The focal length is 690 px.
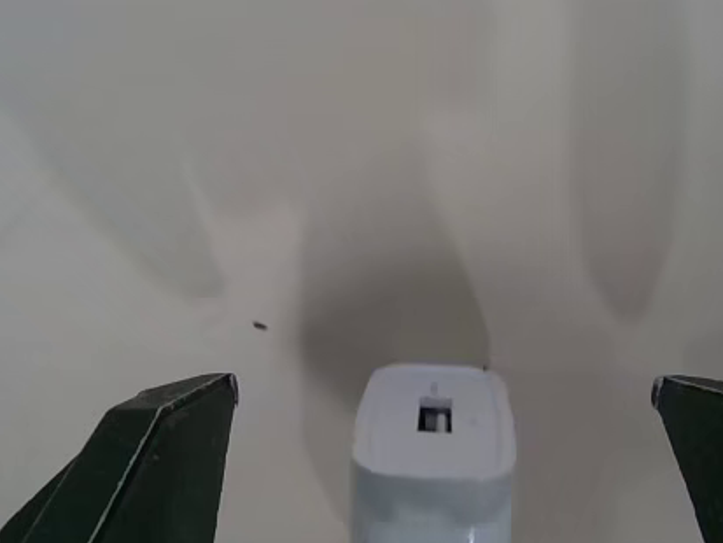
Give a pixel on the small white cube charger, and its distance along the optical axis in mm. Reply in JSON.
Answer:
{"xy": [435, 529], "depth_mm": 94}

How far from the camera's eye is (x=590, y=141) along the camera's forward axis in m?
0.114

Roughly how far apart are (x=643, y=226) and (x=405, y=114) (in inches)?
1.76

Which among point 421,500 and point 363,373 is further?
point 363,373

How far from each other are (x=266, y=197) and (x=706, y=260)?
0.077 metres

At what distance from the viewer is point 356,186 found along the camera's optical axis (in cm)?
12.0

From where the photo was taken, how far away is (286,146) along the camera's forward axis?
0.119 m

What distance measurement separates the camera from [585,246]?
4.66 inches

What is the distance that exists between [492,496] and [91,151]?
88 mm

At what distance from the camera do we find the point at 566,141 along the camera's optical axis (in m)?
0.115

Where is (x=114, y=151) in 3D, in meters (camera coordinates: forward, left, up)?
(0.122, 0.042, 0.021)

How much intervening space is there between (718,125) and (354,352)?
73mm

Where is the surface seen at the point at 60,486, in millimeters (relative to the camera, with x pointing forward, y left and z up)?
(66, 29, -21)

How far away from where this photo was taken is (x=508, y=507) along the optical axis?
98 mm

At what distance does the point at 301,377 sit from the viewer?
0.425ft

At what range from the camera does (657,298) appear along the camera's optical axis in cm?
11.9

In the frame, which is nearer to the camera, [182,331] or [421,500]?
[421,500]
